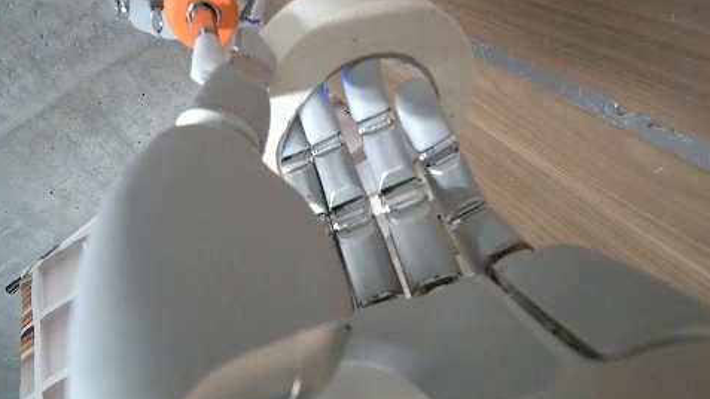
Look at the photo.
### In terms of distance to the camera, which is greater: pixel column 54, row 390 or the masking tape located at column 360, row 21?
pixel column 54, row 390

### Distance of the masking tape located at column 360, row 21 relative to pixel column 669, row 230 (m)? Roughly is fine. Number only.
0.38

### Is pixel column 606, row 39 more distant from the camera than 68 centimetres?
no

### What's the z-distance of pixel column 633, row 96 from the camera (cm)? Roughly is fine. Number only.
31

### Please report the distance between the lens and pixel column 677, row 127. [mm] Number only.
297

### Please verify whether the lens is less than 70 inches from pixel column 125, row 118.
yes

